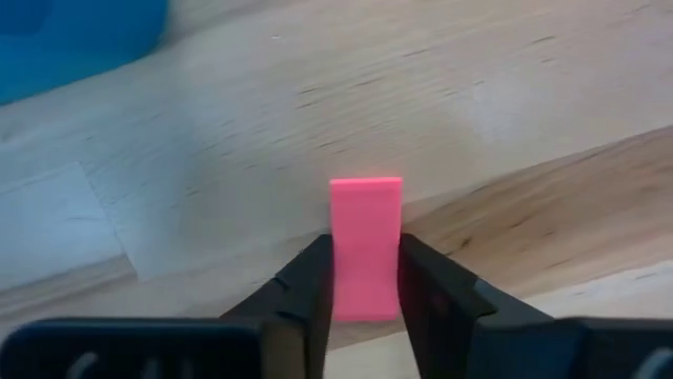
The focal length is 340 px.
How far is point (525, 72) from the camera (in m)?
0.094
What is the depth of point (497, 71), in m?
0.094
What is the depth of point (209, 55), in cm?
9.4
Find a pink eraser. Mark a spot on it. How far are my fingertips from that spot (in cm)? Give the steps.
Where the fingertips would meet: pixel (370, 252), depth ≈ 11.0 cm
Pink eraser: pixel (365, 196), depth ≈ 9.6 cm
Forward = object depth - fingertip depth = 9.6 - 11.0 = -1.4 cm
Right of the fingertips ≈ -0.3 cm
Down from the fingertips ≈ -1.8 cm
Distance = √(forward² + right² + down²) = √((-1.4)² + (-0.3)² + (-1.8)²) = 2.3 cm
